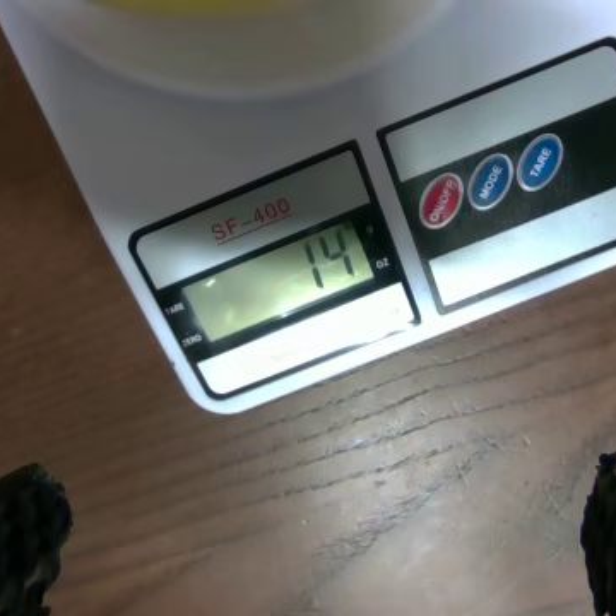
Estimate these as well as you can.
Input: Which 3D move takes the red button at <440, 199> to the scale at <337, 211>, stated as camera left/right, up/down and forward/back distances?
a. left: 2.8 centimeters, down: 0.3 centimeters and back: 0.1 centimeters b. right: 2.8 centimeters, down: 0.3 centimeters and back: 0.1 centimeters
Output: a
Input: Taking the red button as the fixed target, in which direction, right or left, must the display travel within the frame?
a. right b. left
Output: a
Input: Is the display less than 0.75 centimeters wide?
a. No b. Yes
Output: a
